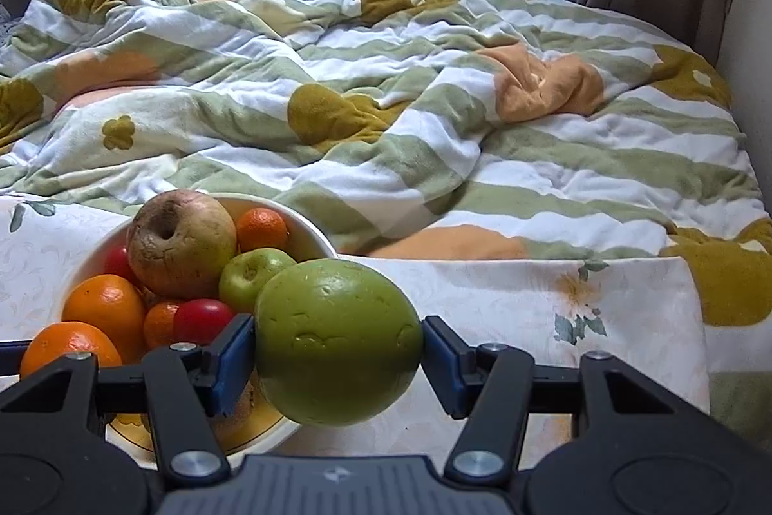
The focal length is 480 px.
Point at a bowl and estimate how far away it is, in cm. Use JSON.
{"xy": [258, 432], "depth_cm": 23.0}
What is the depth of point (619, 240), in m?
0.465
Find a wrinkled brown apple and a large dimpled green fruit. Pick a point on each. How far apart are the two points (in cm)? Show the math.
Wrinkled brown apple: pixel (179, 234), depth ≈ 27.4 cm
Large dimpled green fruit: pixel (337, 333), depth ≈ 11.7 cm
Offset across the image ≈ 9.3 cm
Depth offset = 27.4 - 11.7 = 15.7 cm
Total distance = √(offset across the image² + depth offset²) = √(9.3² + 15.7²) = 18.2 cm
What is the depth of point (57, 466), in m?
0.050
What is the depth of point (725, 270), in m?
0.371
